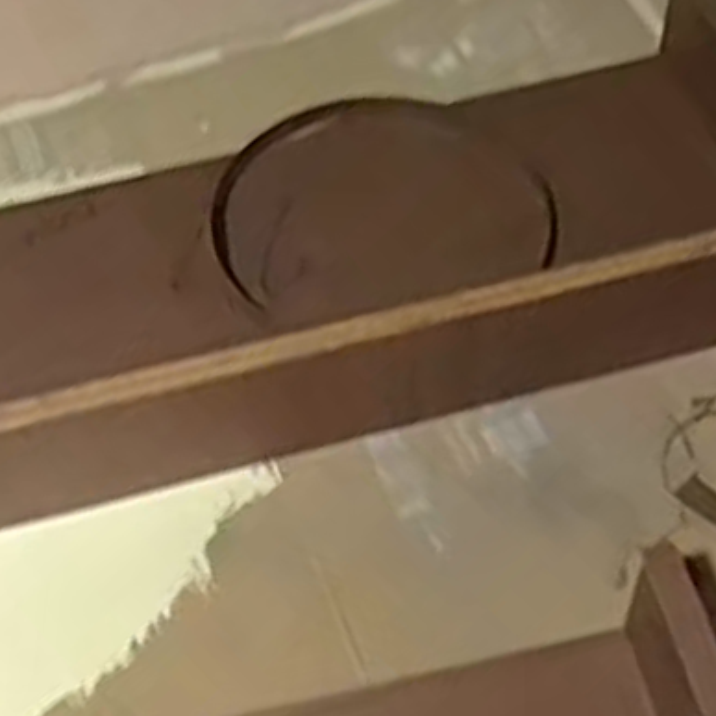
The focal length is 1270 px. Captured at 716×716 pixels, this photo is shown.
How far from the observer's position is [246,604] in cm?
83.3

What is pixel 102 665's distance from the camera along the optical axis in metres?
0.808

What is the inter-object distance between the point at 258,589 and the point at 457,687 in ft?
0.531

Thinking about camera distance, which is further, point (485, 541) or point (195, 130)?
point (195, 130)

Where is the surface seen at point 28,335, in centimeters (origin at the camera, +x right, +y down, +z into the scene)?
(-25.0, -1.7, 96.4)

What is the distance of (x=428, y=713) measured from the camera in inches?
29.05

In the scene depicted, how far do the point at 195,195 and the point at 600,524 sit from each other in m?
0.409

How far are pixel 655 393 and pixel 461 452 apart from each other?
14.7 cm

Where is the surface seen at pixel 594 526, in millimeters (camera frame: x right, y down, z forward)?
(160, 114, 851)

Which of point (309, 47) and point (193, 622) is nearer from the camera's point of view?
point (193, 622)

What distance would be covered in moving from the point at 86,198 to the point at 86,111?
0.440 ft

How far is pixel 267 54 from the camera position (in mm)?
1131

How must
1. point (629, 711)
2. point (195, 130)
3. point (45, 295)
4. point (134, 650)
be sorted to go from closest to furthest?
point (629, 711)
point (134, 650)
point (45, 295)
point (195, 130)

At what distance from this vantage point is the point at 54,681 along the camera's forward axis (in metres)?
0.804

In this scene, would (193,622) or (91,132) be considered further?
(91,132)

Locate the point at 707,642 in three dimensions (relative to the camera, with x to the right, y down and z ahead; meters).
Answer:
(0.188, 0.153, 0.672)

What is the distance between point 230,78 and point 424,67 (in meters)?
0.173

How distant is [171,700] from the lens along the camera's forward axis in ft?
2.607

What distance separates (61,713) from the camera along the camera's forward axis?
0.790 metres

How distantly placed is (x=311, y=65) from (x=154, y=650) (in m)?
0.554

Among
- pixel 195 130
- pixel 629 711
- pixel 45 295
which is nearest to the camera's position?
pixel 629 711

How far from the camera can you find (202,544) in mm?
858

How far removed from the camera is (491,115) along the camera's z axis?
105.7 cm
